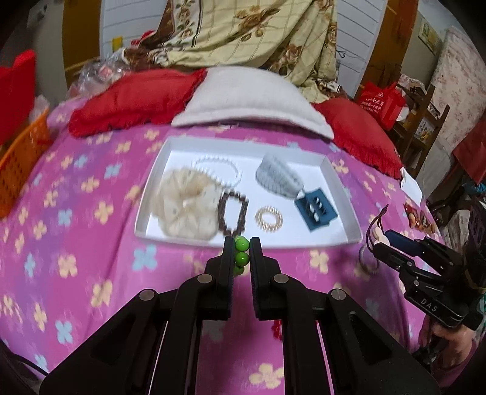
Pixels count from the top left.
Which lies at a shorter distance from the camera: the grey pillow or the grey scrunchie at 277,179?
grey scrunchie

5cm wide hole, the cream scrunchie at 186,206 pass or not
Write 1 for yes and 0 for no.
0

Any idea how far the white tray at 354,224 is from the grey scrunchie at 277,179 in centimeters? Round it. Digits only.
16

